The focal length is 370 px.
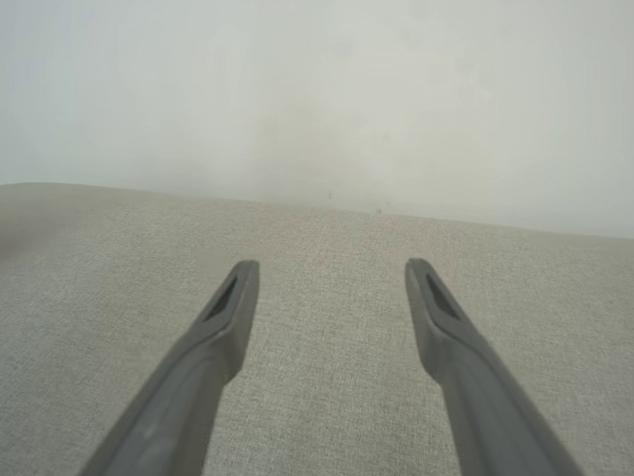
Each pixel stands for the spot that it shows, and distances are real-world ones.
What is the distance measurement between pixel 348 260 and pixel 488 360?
0.836 feet

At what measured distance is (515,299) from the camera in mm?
276

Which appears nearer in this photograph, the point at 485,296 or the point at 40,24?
the point at 485,296

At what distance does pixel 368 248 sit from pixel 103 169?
569 millimetres

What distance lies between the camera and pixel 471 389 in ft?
0.221

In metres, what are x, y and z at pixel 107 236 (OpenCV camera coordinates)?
(-0.207, -0.001, 0.378)

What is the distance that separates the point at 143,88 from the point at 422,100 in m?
0.416

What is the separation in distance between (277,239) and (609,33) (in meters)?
0.421

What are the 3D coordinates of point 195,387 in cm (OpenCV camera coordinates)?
(-2.3, 2.8, 7.1)

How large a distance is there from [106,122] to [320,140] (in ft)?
1.205

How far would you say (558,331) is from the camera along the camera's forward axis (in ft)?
0.814

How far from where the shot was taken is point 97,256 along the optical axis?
0.349 m

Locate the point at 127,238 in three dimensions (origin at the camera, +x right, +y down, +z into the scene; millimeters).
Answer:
(-184, 0, 373)

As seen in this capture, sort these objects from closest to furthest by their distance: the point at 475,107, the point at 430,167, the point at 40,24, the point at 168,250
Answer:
the point at 168,250
the point at 475,107
the point at 430,167
the point at 40,24

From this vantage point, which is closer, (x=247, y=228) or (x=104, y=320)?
(x=104, y=320)

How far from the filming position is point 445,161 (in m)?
0.498

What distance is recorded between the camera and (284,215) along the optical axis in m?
0.405

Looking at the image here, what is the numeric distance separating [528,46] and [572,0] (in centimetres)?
5.8

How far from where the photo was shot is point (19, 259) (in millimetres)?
357

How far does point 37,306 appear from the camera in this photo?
0.299 m

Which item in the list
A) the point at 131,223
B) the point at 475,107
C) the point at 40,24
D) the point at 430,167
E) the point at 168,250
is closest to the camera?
the point at 168,250

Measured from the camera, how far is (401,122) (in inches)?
19.11

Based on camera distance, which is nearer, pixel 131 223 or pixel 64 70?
pixel 131 223
